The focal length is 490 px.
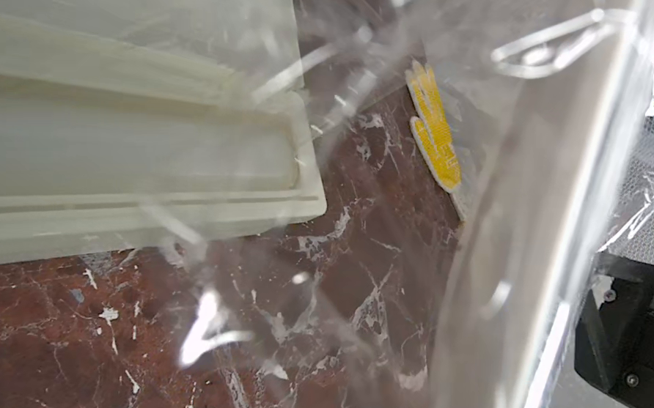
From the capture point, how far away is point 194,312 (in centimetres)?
37.7

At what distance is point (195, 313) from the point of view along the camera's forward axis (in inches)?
14.84

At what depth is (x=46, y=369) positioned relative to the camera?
30.7cm

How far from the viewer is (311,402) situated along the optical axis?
16.96 inches

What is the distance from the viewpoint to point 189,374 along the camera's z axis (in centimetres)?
36.2

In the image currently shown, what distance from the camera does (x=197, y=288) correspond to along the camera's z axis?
38.3cm

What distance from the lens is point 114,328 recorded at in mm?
337

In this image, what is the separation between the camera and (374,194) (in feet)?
1.794
